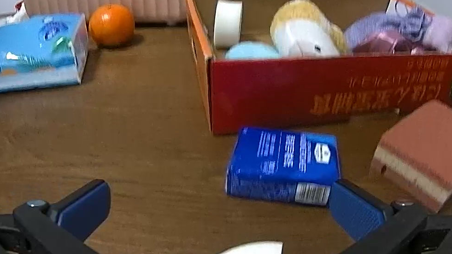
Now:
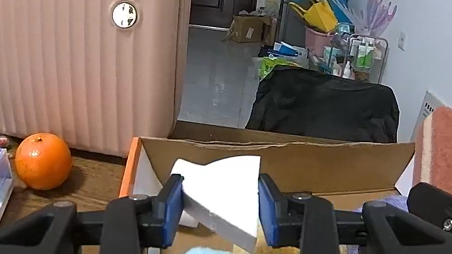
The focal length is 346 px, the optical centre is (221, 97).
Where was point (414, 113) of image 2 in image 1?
hidden
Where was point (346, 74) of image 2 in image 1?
out of view
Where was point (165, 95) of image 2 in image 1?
out of view
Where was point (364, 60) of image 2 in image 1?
out of view
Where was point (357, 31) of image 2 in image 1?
out of view
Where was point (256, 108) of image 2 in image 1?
hidden
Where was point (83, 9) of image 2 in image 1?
out of view
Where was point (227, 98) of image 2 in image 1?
hidden
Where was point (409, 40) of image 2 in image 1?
out of view
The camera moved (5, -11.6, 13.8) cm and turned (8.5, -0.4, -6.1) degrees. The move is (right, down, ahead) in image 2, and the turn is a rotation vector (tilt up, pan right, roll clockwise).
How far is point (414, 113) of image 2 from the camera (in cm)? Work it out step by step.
Same point in image 1: hidden, so can't triangulate
Depth: about 141.8 cm
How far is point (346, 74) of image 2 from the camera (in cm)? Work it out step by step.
Same point in image 1: out of view, so can't triangulate
Depth: about 186.3 cm
